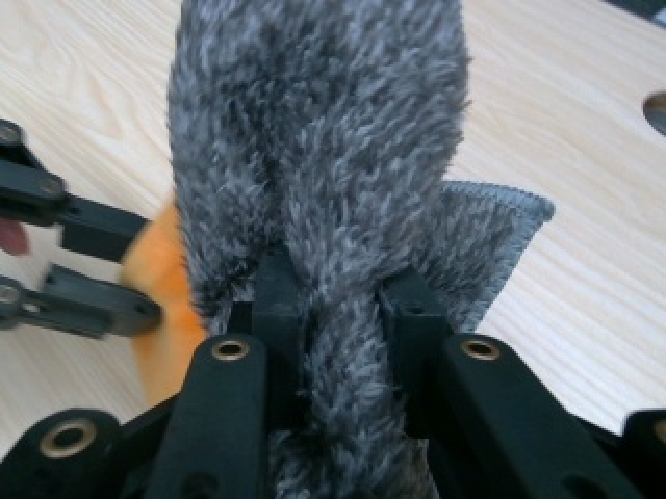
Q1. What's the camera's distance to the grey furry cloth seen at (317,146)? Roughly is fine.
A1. 0.09 m from the camera.

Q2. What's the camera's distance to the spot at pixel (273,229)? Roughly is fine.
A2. 0.10 m from the camera.

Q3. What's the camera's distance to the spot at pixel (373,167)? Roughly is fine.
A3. 0.09 m from the camera.

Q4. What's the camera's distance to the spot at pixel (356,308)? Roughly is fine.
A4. 0.09 m from the camera.

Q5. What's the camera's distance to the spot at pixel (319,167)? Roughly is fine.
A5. 0.09 m from the camera.

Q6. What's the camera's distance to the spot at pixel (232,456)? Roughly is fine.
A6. 0.05 m from the camera.

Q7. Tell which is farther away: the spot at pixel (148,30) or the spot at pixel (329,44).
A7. The spot at pixel (148,30), it's more distant.

